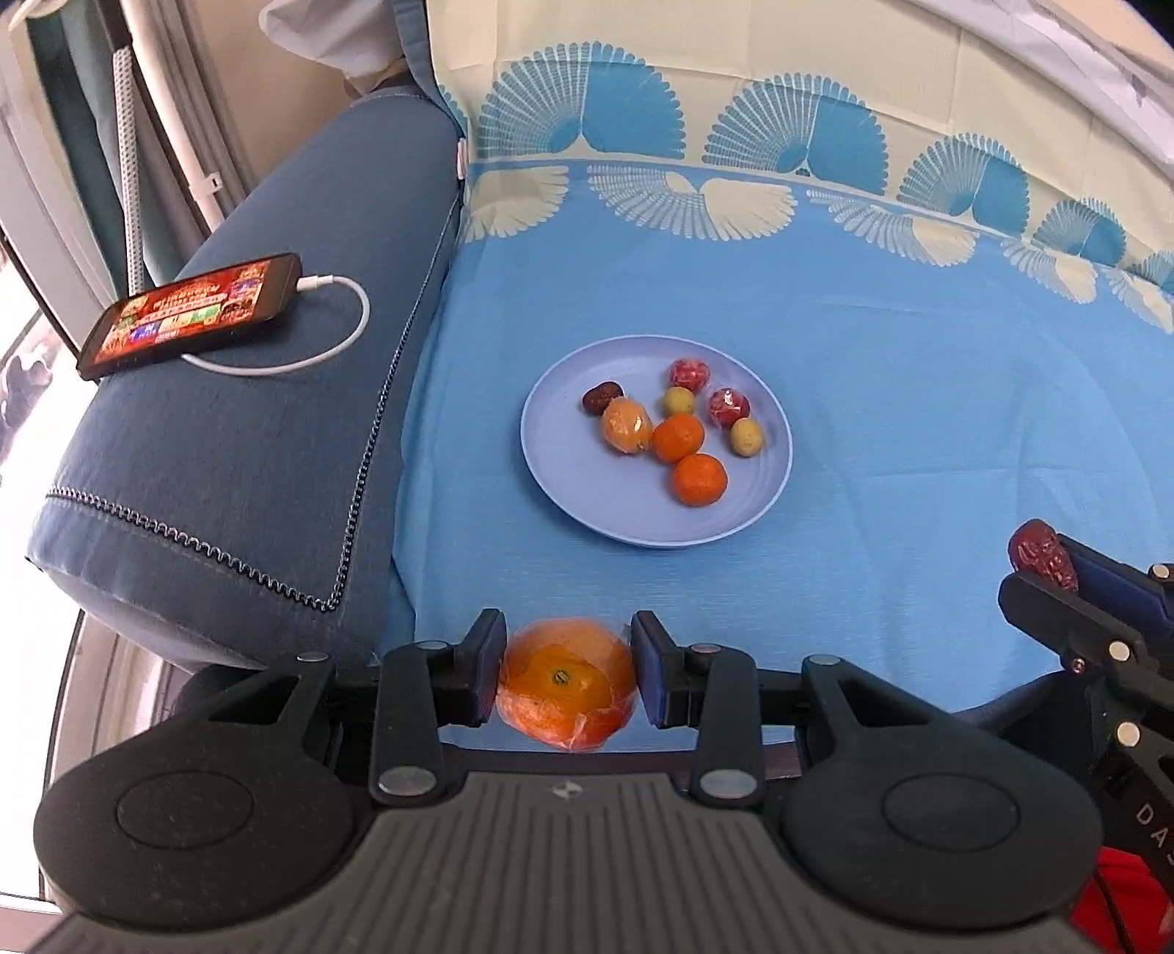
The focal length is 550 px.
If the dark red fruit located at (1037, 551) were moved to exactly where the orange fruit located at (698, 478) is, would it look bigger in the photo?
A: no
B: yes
A
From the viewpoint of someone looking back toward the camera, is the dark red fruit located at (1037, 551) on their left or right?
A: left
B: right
A
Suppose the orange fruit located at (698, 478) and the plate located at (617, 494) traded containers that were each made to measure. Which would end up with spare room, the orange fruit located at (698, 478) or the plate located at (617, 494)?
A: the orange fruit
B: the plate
A
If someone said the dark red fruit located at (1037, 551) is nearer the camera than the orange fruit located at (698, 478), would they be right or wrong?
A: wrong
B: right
B
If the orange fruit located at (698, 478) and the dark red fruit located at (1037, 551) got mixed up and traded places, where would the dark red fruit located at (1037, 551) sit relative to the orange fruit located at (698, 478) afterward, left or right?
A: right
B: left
B
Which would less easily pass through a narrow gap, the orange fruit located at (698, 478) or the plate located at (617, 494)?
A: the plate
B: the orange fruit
A
